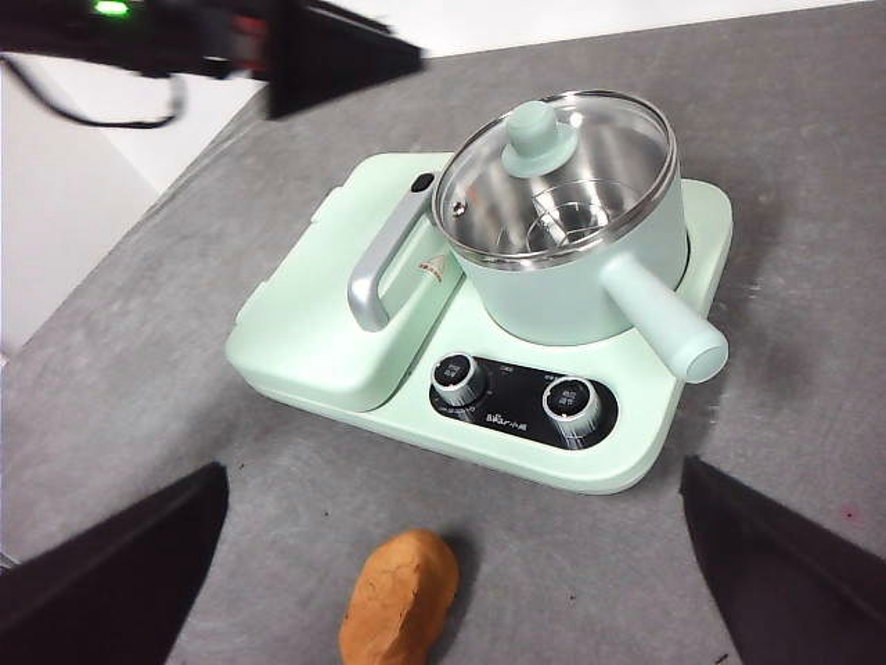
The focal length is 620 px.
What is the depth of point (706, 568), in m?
0.111
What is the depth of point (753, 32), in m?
0.650
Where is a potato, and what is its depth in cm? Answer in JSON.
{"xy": [407, 582], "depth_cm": 37.3}
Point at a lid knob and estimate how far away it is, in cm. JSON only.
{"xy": [543, 144], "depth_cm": 37.4}
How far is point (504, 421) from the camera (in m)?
0.405
